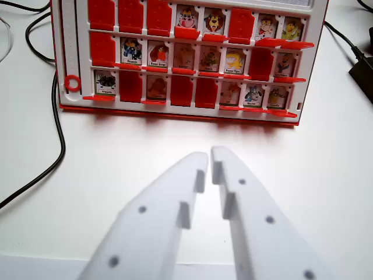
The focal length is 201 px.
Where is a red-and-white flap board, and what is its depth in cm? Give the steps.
Pixel: (185, 58)
Endpoints: (57, 62), (313, 62)
Span in pixels = 313 − 57 = 256 px
Real span ≈ 30.5 cm
Distance from the camera = focal length × real span ÷ span in pixels = 201 × 30.5 ÷ 256 = 23.9 cm
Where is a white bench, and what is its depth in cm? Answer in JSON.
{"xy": [326, 169], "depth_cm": 25.0}
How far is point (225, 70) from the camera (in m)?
0.25
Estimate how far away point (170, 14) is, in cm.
22.4
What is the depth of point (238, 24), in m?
0.23
